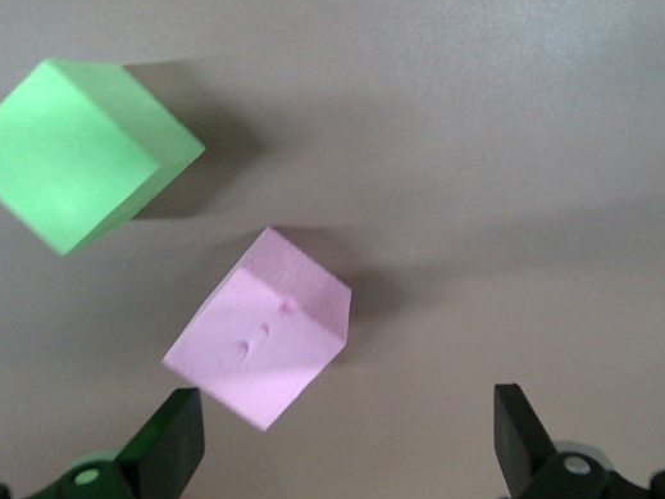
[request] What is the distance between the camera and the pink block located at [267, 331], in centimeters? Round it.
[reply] About 23 centimeters.
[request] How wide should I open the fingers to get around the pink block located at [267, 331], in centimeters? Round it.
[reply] About 6 centimeters.
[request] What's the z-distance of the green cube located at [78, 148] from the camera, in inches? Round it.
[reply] About 8 inches.
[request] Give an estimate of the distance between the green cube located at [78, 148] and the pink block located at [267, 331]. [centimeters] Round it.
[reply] About 11 centimeters.
